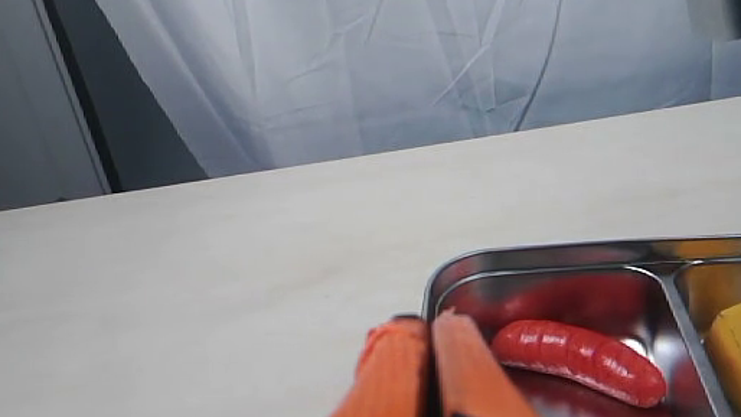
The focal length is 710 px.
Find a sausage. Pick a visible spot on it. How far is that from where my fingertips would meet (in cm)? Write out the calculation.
Where the fingertips would meet: at (431, 369), depth ≈ 12.0 cm
Sausage: at (581, 361), depth ≈ 38.3 cm
Forward = object depth - fingertip depth = 38.3 - 12.0 = 26.3 cm
Right of the fingertips ≈ 8.4 cm
Down from the fingertips ≈ 6.6 cm
Straight-line distance = √(forward² + right² + down²) = √(26.3² + 8.4² + 6.6²) = 28.4 cm
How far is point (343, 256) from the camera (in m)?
0.54
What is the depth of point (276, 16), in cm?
72.7
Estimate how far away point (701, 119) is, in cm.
69.8
